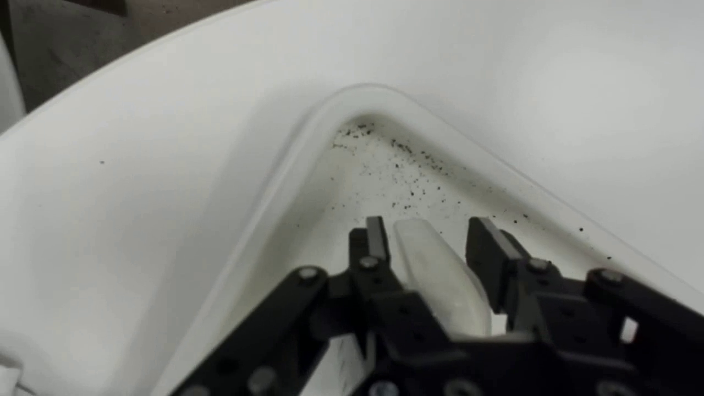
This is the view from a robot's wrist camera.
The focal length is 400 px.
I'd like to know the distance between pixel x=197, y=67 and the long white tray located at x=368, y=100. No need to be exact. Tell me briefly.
It's about 9 cm.
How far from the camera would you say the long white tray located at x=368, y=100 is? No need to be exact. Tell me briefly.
Close to 18 cm.
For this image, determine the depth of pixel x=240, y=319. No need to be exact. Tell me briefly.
Approximately 22 cm.
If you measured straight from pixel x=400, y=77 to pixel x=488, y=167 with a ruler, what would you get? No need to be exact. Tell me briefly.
I'd say 7 cm.
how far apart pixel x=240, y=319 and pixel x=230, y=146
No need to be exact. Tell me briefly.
Straight line: 9 cm.
